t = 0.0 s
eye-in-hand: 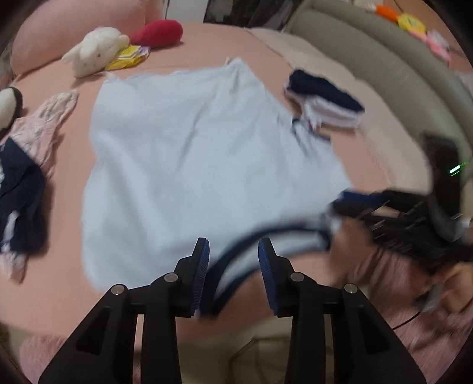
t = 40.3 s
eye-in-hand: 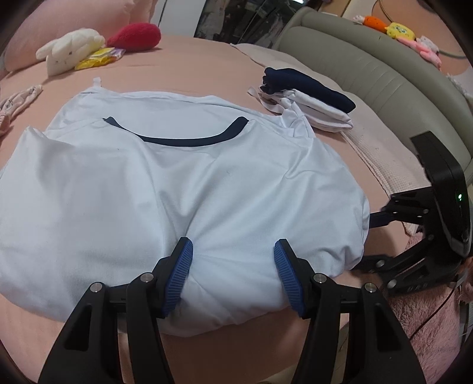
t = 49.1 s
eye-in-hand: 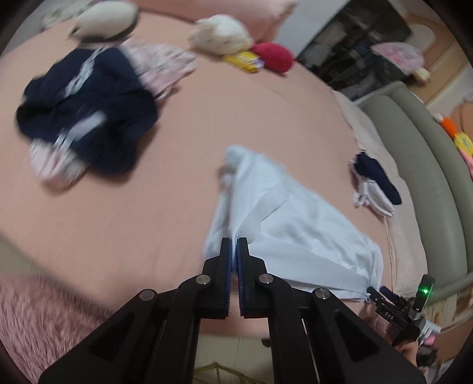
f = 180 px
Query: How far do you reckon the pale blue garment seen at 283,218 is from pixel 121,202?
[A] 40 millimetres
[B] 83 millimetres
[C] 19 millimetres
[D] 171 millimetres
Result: [D] 171 millimetres
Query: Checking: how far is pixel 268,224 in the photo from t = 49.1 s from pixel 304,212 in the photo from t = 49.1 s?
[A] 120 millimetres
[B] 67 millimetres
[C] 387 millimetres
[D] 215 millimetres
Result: [B] 67 millimetres
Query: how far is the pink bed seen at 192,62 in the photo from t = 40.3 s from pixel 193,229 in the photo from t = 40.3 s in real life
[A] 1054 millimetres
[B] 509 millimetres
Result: [B] 509 millimetres
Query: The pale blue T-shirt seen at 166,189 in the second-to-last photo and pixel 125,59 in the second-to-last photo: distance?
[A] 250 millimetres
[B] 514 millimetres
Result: [B] 514 millimetres
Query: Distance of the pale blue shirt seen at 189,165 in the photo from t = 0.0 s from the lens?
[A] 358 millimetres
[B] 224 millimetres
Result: [B] 224 millimetres
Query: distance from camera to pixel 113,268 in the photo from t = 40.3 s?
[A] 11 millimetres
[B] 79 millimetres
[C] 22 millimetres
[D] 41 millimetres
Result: [B] 79 millimetres
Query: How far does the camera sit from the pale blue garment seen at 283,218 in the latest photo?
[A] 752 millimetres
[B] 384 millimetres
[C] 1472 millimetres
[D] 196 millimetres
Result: [D] 196 millimetres
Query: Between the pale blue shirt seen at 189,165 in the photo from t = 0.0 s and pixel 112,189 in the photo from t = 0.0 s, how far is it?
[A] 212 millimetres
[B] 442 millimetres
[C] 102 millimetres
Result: [C] 102 millimetres
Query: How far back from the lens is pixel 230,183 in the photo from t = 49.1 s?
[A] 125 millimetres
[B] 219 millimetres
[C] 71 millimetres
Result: [B] 219 millimetres
